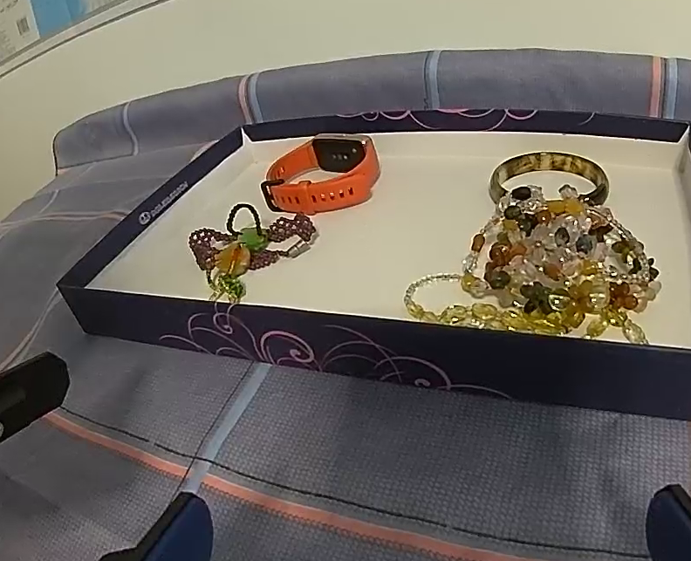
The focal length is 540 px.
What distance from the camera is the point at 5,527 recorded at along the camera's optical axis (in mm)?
169

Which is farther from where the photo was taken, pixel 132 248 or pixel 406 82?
pixel 406 82

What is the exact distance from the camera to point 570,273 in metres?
0.184

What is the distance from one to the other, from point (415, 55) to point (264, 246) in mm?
212

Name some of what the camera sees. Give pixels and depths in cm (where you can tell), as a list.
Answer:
- dark blue box lid [423,367]: 17.1 cm
- brown-yellow bangle [549,175]
- orange smartwatch [329,171]

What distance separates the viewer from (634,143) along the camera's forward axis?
261 millimetres

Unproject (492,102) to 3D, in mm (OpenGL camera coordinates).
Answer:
(103, 133, -367)

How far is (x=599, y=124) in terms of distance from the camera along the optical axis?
267 mm

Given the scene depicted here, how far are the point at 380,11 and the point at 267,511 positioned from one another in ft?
1.212

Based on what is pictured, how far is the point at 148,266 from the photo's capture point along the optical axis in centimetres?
29.0

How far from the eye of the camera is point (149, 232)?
302 millimetres

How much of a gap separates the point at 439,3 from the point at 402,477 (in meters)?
0.346

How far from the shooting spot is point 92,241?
341 millimetres

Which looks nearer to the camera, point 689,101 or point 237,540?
point 237,540

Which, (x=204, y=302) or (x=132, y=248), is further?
(x=132, y=248)

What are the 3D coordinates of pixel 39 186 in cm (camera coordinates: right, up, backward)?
(-46.9, 15.4, -71.4)

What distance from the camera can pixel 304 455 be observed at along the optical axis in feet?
0.553

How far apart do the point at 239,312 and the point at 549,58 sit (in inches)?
11.37
